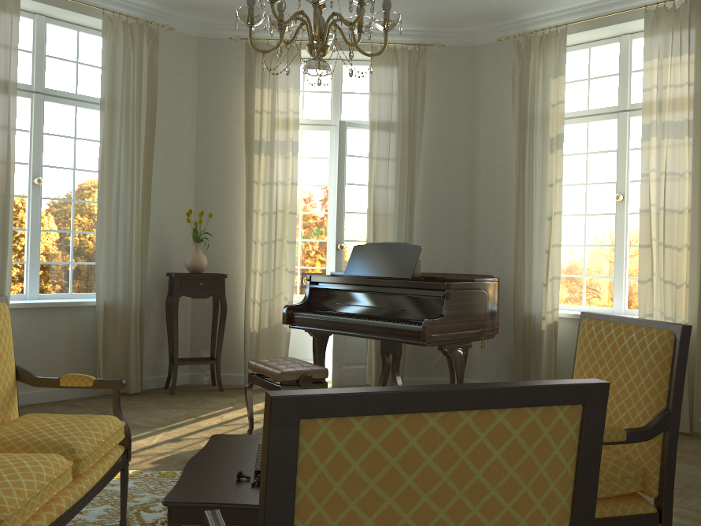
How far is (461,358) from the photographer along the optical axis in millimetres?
4939

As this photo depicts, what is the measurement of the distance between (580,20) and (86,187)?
4.74 metres

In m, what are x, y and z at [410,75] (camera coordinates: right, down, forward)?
(0.60, -1.86, 6.89)

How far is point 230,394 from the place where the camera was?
655cm

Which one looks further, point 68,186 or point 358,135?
point 358,135

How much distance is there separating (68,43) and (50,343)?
273 cm

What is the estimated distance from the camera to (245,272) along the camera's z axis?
7061 millimetres

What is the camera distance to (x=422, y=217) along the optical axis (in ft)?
23.2

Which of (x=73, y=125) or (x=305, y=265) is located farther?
(x=305, y=265)

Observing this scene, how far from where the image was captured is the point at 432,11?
640cm

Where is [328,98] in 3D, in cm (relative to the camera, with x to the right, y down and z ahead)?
(-24, -175, 737)

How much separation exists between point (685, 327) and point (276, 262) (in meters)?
4.73

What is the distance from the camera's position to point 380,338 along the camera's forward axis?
5.01 meters

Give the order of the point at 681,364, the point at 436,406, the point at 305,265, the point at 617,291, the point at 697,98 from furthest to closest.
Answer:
the point at 305,265 > the point at 617,291 > the point at 697,98 > the point at 681,364 > the point at 436,406

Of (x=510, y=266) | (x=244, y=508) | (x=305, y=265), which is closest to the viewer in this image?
(x=244, y=508)

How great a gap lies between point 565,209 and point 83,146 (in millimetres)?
4603

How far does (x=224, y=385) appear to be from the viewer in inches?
276

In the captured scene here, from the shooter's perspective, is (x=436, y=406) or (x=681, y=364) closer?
(x=436, y=406)

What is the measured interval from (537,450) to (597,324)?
1.94m

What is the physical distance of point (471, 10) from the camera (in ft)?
20.8

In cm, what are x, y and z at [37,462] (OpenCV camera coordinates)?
(-109, 70, 246)

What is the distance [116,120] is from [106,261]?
1.26m

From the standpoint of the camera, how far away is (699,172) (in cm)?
540
